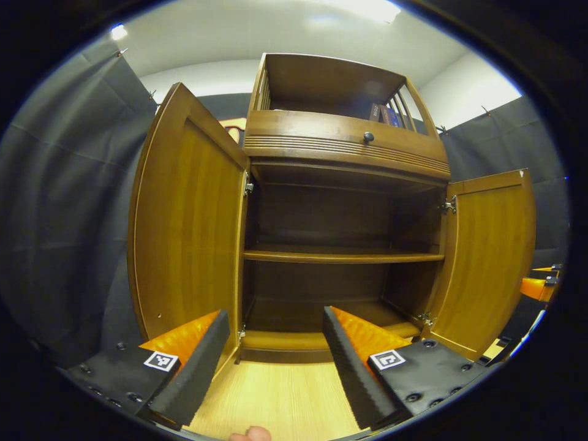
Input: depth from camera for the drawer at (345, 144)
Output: 16.2 inches
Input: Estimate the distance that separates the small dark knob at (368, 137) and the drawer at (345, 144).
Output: 2.4 inches
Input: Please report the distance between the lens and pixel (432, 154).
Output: 16.7 inches
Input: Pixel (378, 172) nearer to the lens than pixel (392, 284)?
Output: Yes
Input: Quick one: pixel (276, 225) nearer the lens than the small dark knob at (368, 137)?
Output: No
